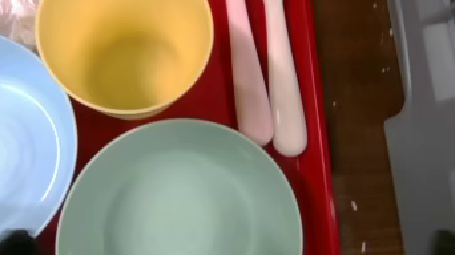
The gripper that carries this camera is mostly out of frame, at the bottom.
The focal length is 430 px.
tool tip to the yellow cup along axis: 0.18 m
the yellow cup left/right from fingers: Left 0.07 m
